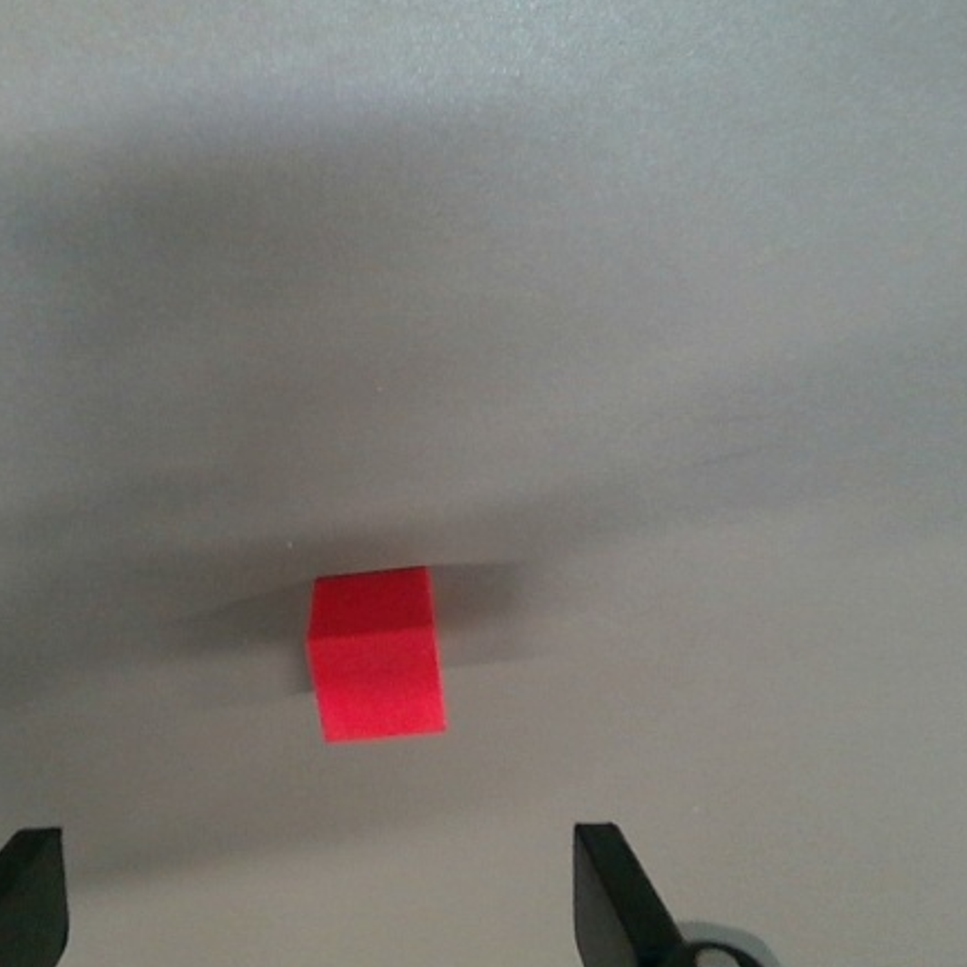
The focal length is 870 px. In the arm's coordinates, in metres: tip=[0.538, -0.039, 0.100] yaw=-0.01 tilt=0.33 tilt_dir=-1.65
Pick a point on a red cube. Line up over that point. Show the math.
Red cube: pixel (379, 658)
Where the gripper would land: (341, 608)
Offset right in the picture ~ 0.010 m
Offset up in the picture ~ -0.010 m
Picture right, in the arm's axes = (cos(yaw), sin(yaw)) = (cos(-0.01), sin(-0.01)) = (1.000, -0.010)
Picture up, in the arm's axes = (-sin(yaw), cos(yaw)) = (0.010, 1.000)
Move = offset right * picture right + offset up * picture up = 0.010 * (1.000, -0.010) + (-0.010) * (0.010, 1.000) = (0.010, -0.010) m
New position = tip + move = (0.538, -0.039) + (0.010, -0.010) = (0.548, -0.049) m
Length of the move = sqrt(0.010**2 + (-0.010)**2) = 0.014 m
Already lined up (within 0.02 m)? 0.014 < 0.02, so yes
